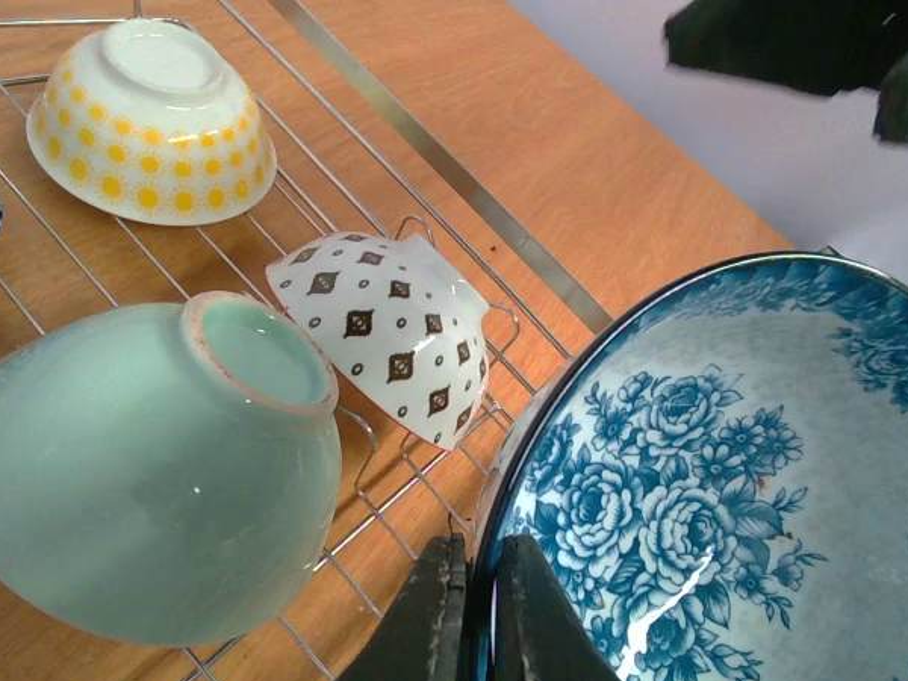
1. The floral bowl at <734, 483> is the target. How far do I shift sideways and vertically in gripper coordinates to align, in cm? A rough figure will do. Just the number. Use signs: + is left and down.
[-6, 2]
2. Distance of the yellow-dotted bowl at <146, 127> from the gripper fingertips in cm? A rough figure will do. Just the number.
28
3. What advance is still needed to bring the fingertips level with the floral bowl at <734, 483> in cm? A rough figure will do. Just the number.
5
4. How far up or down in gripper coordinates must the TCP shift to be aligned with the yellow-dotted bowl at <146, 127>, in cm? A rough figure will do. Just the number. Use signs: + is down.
-5
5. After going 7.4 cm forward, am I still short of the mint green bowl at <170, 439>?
No
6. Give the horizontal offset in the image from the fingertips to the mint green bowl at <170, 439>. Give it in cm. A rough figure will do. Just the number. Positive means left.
8
